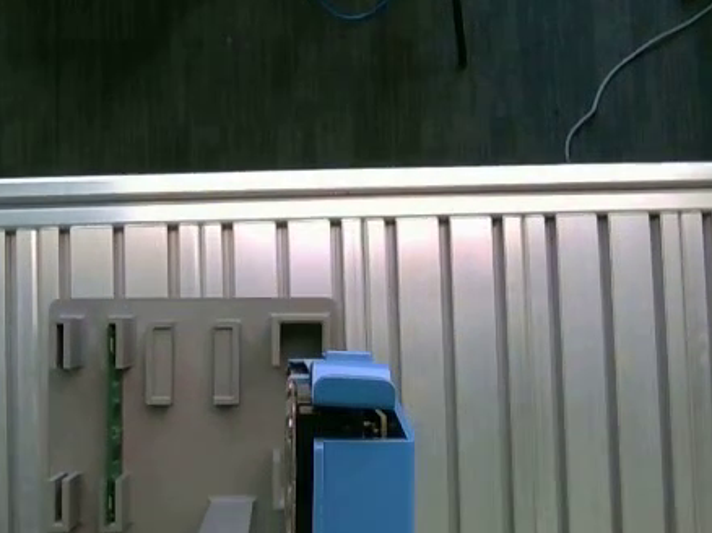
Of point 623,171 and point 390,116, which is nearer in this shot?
point 623,171

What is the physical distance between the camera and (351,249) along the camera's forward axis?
0.47 meters

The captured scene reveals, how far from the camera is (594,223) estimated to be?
494mm

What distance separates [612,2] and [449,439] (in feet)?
4.13

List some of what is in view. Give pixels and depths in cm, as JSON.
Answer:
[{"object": "grey holder", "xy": [186, 429], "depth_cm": 43.8}]

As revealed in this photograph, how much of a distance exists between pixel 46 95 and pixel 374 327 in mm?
1084

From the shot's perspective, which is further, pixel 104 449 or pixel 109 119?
pixel 109 119

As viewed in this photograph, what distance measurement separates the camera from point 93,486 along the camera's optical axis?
425 mm

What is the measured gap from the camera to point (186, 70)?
129.1 cm

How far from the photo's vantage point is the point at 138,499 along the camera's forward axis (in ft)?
1.41

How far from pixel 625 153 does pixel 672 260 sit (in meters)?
0.98

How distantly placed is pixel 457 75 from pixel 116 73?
0.69 m

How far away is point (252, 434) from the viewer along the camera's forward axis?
44.2 centimetres

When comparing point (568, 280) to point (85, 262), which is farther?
point (568, 280)

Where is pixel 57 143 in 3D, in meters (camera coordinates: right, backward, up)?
(-0.596, -1.249, 0.246)

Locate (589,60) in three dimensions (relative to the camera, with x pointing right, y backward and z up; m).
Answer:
(0.480, -1.402, 0.424)

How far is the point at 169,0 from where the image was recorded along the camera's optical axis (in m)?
1.30

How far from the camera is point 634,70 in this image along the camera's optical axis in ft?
4.63
